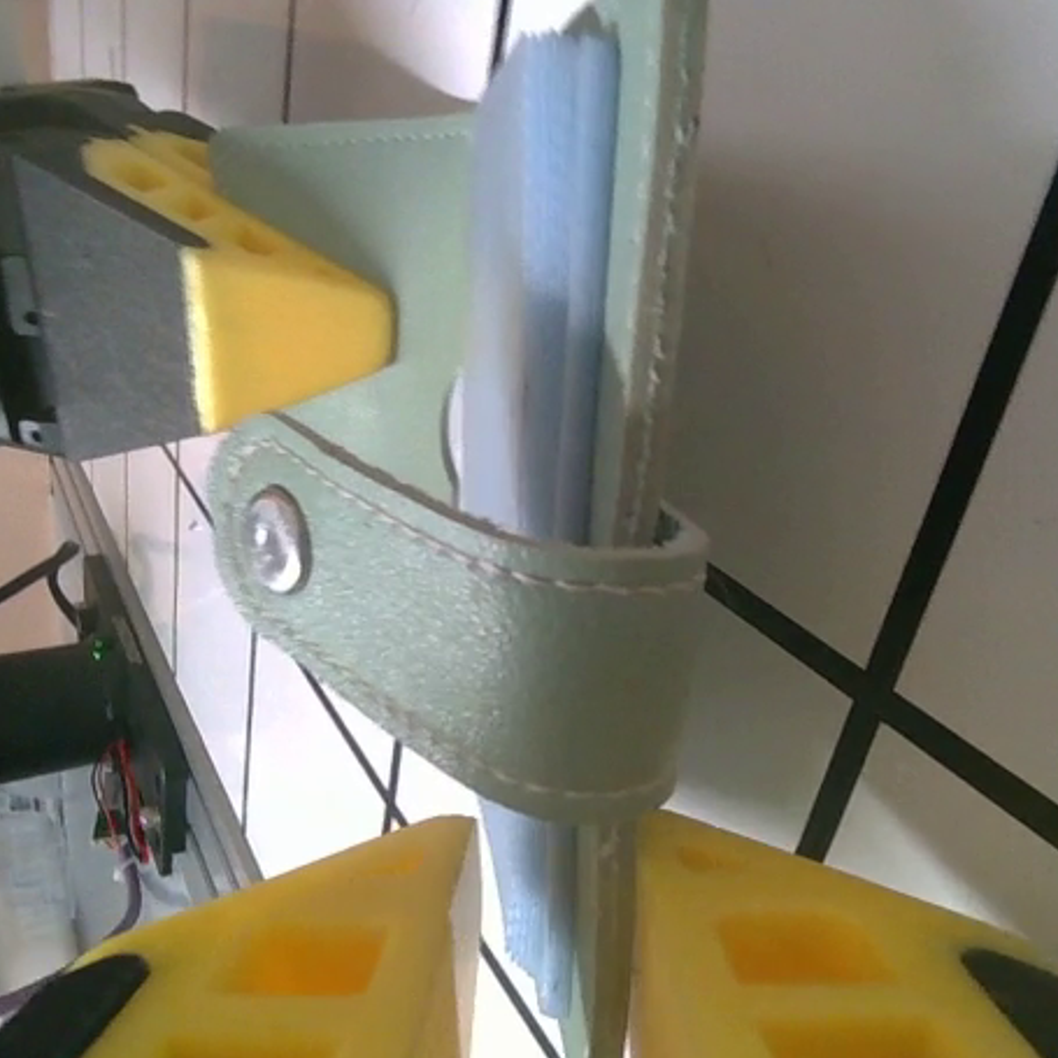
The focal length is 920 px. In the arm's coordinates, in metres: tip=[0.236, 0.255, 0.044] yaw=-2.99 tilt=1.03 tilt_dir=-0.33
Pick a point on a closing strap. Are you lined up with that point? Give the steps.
Closing strap: at (484, 628)
Where the gripper would land, going straight down: (782, 790)
Gap right in the picture ≈ 0.020 m, ignoring height (the point only appears left of the landing spot because of the viewpoint)
Gap up in the picture ≈ 0.028 m
Picture right, in the arm's axes = (cos(yaw), sin(yaw)) = (cos(-2.99), sin(-2.99)) = (-0.989, -0.151)
Picture up, in the arm's axes = (-sin(yaw), cos(yaw)) = (0.151, -0.989)
Move = gap right × picture right + gap up × picture up = 0.020 × (-0.989, -0.151) + 0.028 × (0.151, -0.989) = (-0.016, -0.031) m
Goal = tip + move = (0.236, 0.255) + (-0.016, -0.031) = (0.220, 0.224) m
Length of the move = √((-0.016)² + (-0.031)²) = 0.035 m
Lined up (within 0.02 m)? 0.035 ≥ 0.02, so no
